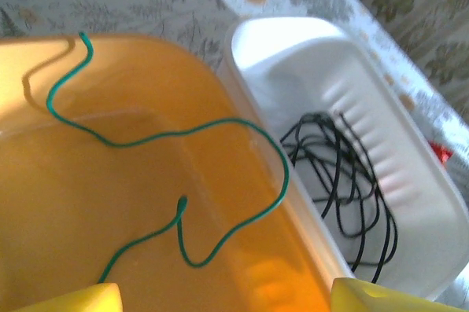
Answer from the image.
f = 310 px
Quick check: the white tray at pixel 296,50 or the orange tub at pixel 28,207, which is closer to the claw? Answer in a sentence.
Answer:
Of the white tray at pixel 296,50 and the orange tub at pixel 28,207, the fingers are closer to the orange tub.
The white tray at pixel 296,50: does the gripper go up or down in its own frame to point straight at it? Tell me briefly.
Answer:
It's up.
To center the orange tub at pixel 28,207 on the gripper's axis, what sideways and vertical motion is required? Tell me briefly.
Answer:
Shift 4.6 inches to the left and 0.8 inches down.
